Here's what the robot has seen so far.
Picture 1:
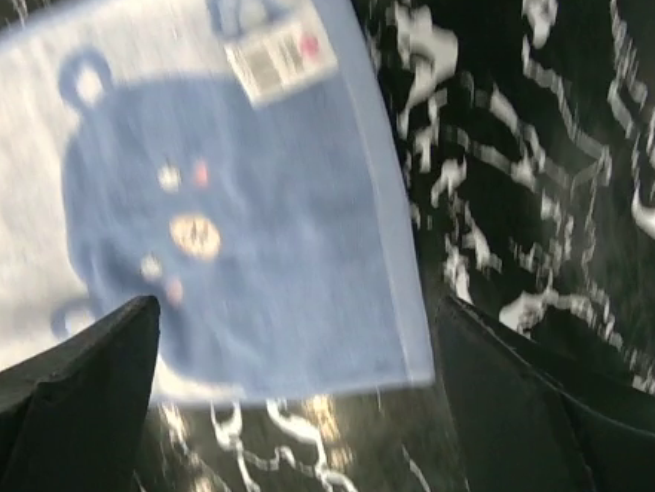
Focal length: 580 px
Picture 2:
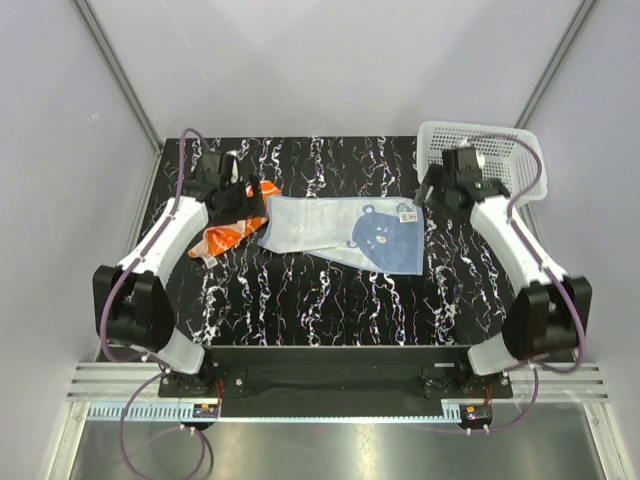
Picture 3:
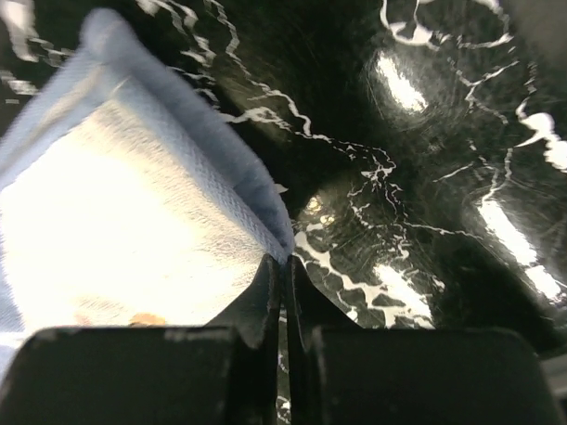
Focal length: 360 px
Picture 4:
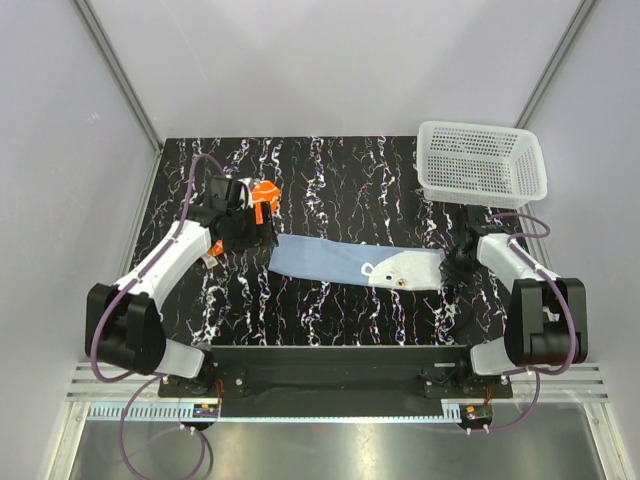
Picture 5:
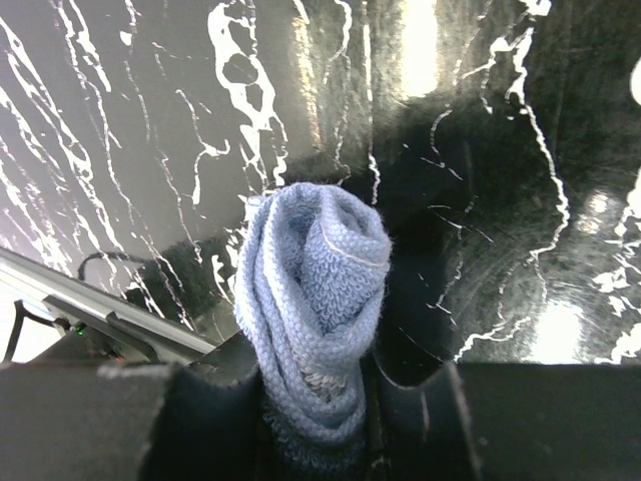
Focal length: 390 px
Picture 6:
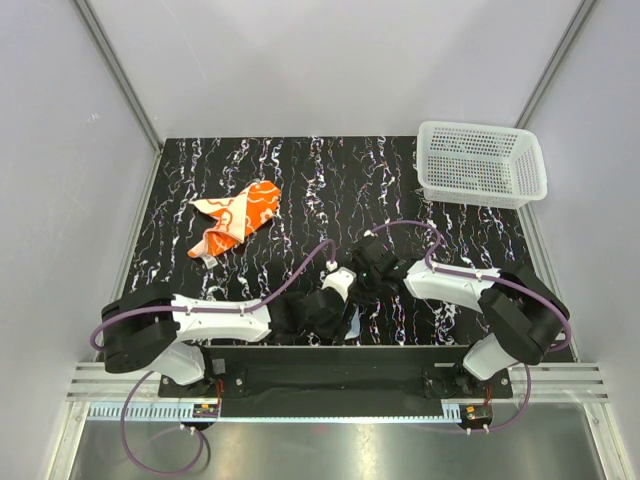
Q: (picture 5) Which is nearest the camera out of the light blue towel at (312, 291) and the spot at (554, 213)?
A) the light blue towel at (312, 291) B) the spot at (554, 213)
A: A
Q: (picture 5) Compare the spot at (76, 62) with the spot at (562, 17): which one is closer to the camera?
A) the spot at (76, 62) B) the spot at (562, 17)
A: B
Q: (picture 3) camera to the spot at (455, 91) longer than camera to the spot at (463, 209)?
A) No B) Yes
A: A
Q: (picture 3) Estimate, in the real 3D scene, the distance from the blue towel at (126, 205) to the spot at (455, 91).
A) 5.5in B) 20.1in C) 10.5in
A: A
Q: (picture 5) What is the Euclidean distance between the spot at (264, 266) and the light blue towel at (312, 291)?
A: 0.5in
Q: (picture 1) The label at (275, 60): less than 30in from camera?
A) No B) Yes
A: B
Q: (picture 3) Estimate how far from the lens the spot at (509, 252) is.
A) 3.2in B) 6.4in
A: B
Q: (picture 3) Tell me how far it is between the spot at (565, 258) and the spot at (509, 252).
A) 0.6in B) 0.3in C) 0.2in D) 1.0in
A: D
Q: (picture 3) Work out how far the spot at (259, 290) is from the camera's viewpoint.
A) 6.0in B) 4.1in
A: B
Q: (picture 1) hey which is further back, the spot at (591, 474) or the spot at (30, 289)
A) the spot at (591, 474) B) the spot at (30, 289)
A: B
